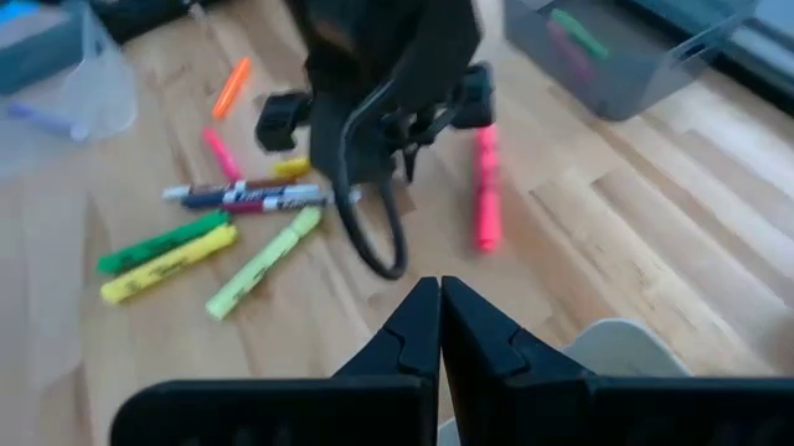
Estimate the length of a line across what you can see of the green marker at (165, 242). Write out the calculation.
Physical size ≈ 12.7 cm
Edge pixels: (97, 270), (230, 216)
Apparent size = sqrt((230 - 97)^2 + (270 - 216)^2) = 144 px
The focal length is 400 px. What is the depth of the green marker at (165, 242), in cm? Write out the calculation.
Depth = focal length * physical size / apparent size = 400 * 12.7 / 144 = 35.3 cm
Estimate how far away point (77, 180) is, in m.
0.433
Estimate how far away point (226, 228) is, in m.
0.360
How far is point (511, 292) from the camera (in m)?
0.311
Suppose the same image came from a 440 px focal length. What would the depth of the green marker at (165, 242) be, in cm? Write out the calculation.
Depth = focal length * physical size / apparent size = 440 * 12.7 / 144 = 38.8 cm
